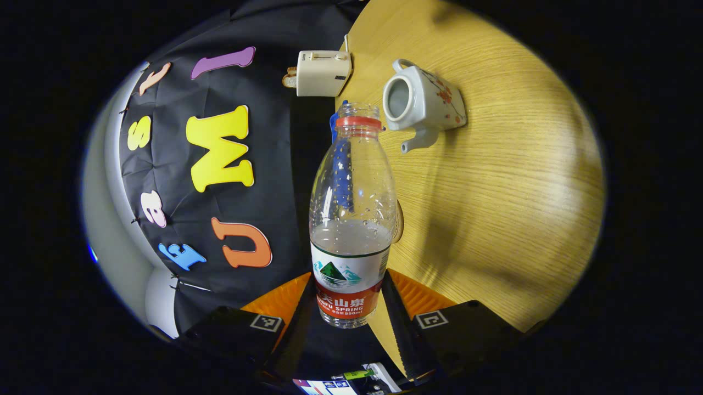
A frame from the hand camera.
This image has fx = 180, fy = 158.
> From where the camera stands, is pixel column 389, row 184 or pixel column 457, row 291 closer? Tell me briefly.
The closer one is pixel column 389, row 184.
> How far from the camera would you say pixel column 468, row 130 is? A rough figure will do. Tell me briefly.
Approximately 13 cm.
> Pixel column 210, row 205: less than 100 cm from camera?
Yes.
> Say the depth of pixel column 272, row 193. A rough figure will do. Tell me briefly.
The depth is 59 cm.
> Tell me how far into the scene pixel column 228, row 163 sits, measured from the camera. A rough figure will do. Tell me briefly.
The camera is 51 cm from pixel column 228, row 163.
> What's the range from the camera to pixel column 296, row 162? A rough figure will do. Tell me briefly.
Looks like 57 cm.
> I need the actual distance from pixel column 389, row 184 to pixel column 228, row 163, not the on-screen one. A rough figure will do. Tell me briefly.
About 63 cm.
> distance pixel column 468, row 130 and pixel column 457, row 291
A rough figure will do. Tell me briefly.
Roughly 21 cm.
